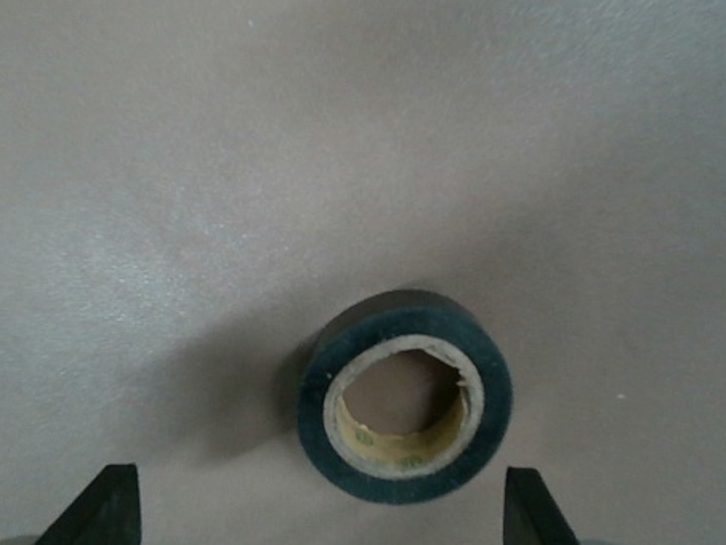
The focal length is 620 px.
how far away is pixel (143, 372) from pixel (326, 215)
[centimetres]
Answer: 6.6 cm
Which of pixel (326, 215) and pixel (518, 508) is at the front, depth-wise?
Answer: pixel (518, 508)
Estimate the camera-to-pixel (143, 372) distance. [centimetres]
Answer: 16.9 cm
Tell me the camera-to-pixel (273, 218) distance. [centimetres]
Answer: 16.1 cm
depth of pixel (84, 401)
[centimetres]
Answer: 17.1 cm
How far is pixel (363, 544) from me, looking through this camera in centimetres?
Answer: 17.9 cm
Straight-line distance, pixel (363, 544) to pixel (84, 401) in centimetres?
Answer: 8.9 cm
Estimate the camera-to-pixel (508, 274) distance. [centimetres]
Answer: 16.3 cm
